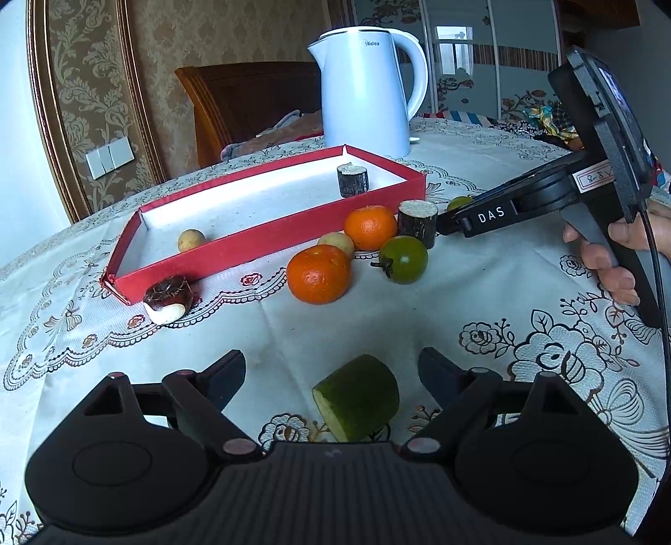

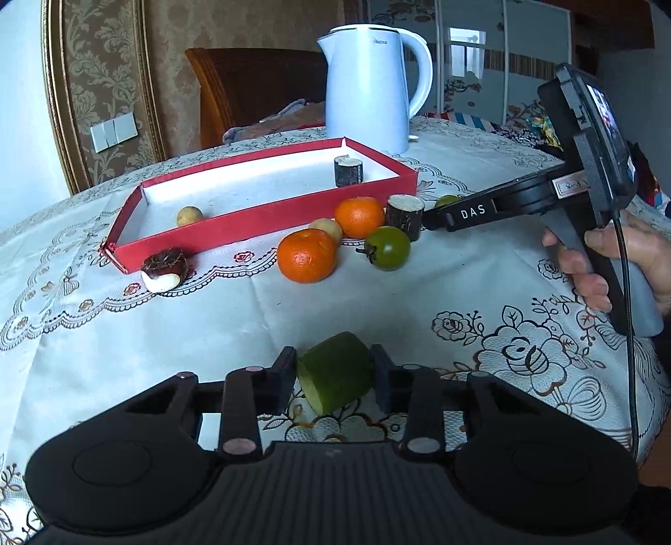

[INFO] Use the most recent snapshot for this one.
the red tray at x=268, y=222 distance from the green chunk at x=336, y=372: 19cm.
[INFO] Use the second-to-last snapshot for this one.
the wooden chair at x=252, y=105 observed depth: 132cm.
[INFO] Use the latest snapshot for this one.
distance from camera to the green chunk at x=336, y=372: 13cm.
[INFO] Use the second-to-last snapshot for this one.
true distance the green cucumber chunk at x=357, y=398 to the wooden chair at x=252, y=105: 155cm.
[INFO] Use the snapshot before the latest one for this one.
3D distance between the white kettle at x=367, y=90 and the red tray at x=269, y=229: 32cm.
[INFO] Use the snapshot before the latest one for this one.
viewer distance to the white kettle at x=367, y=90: 43cm.
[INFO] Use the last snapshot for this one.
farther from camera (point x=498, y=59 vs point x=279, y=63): Point x=498, y=59.
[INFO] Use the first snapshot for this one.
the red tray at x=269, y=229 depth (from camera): 26cm.
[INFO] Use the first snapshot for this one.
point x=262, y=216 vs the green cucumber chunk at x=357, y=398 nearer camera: The green cucumber chunk at x=357, y=398.
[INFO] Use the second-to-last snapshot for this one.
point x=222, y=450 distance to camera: 6cm.
